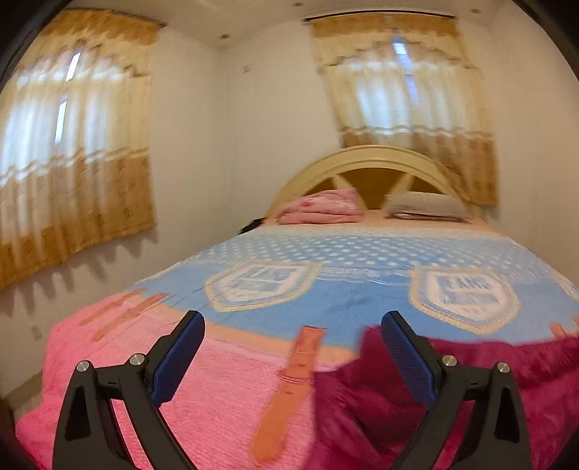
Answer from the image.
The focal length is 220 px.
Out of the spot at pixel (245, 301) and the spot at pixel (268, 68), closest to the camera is the spot at pixel (245, 301).
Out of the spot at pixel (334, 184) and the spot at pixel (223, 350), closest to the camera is the spot at pixel (223, 350).
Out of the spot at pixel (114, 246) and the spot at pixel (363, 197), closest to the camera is the spot at pixel (114, 246).
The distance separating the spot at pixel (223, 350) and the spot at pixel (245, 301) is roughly 0.18 metres.
